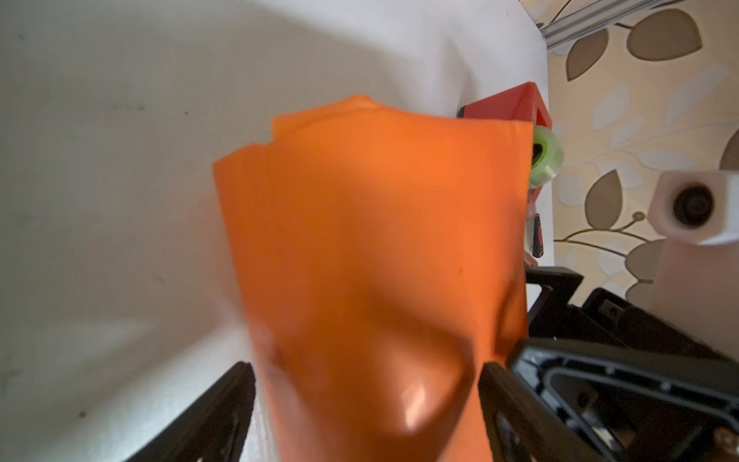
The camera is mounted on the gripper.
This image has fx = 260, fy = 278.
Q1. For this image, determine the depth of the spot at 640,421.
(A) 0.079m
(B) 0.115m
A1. (B)

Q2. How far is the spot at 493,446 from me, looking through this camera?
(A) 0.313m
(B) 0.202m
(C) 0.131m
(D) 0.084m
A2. (D)

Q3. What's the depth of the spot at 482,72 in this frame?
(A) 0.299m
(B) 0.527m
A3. (A)

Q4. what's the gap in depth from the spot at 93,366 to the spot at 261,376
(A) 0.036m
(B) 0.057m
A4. (A)

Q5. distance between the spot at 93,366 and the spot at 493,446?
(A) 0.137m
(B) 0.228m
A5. (A)

